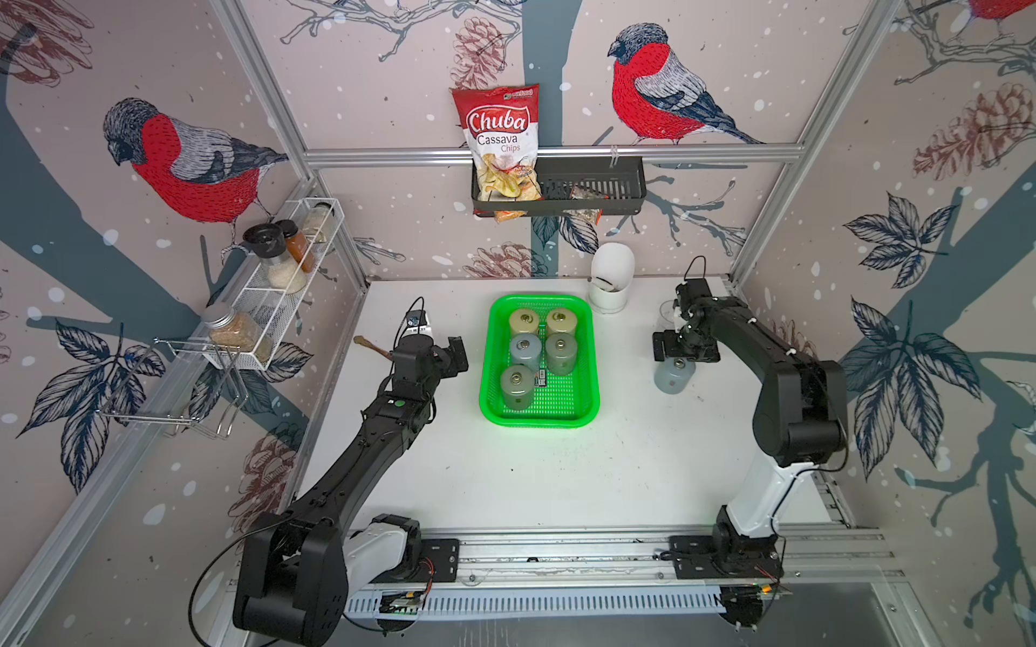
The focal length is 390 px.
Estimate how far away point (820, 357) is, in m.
0.934
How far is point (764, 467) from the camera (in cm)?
55.7
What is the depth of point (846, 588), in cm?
75.1
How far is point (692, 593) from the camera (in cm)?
71.1
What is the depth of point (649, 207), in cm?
111.0
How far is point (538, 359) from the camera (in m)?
0.980
